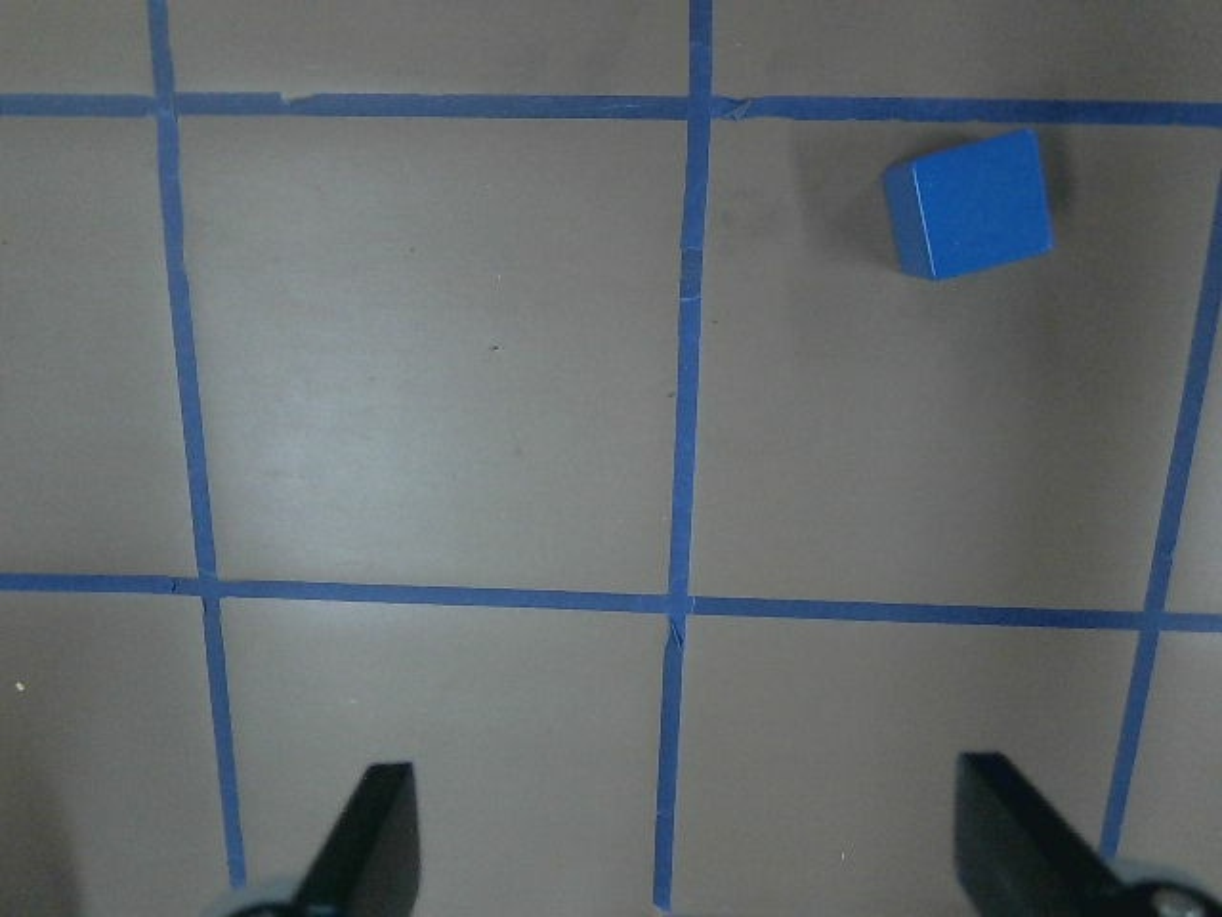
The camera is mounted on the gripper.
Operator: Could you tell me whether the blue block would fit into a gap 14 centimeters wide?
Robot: Yes.
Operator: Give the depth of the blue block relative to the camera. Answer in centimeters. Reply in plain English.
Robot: From the look of it, the blue block is 35.3 centimeters from the camera.
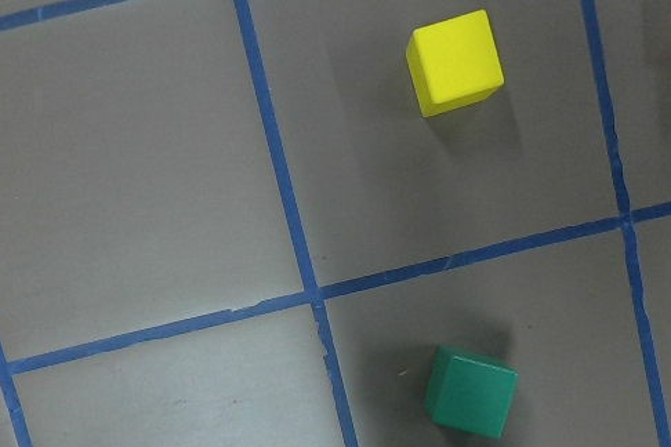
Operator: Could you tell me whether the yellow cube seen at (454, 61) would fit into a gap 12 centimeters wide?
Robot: Yes.
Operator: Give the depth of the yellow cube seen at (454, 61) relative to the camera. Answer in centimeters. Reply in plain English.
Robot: From the look of it, the yellow cube seen at (454, 61) is 41.7 centimeters from the camera.
